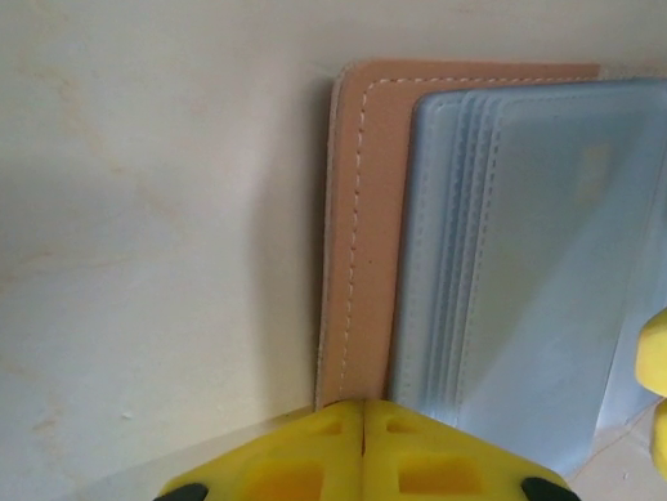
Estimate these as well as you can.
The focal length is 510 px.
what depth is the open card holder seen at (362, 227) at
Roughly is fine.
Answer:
I'd say 7 centimeters.
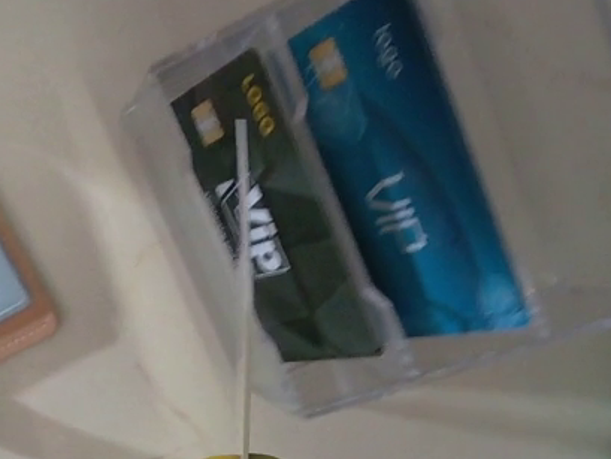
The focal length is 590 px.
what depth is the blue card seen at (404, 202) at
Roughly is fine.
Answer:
I'd say 15 centimeters.
